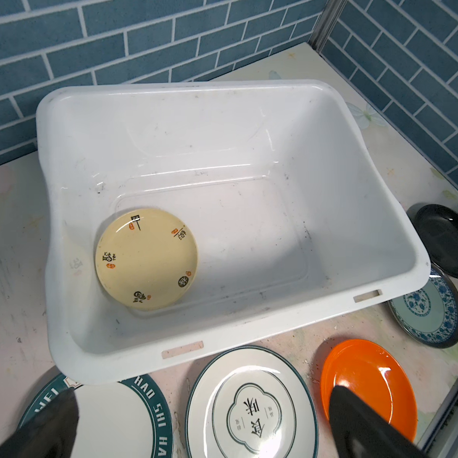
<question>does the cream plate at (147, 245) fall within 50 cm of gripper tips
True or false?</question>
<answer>True</answer>
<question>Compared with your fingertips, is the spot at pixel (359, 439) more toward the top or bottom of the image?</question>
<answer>Bottom</answer>
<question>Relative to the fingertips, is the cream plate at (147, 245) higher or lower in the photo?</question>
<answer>Higher</answer>
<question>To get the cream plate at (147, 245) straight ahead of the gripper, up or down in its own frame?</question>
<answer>Down</answer>
